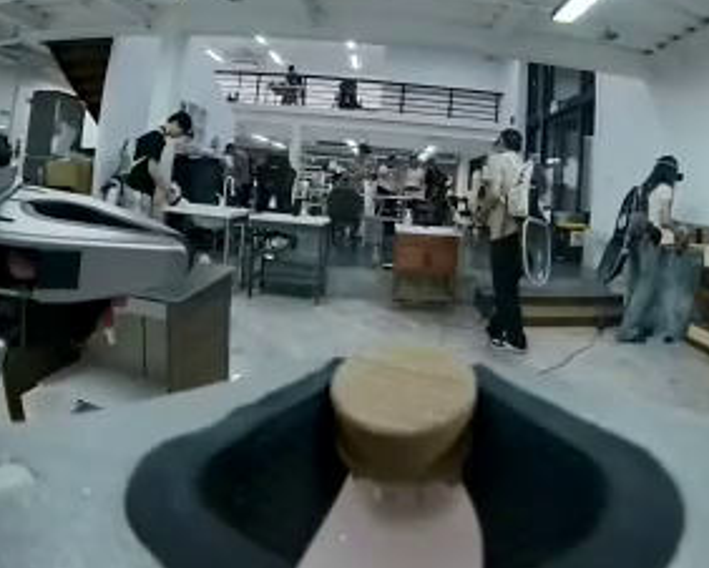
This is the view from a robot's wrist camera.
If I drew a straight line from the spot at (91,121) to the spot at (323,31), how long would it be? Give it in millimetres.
3885 millimetres
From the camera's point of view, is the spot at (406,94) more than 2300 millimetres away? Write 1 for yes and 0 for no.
1
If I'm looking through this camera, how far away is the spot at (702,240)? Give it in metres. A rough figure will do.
2.76 metres
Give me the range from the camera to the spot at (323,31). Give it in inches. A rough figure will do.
135 inches
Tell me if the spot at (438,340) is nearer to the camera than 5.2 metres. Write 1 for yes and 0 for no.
1
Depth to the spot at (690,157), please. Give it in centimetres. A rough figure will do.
282 centimetres
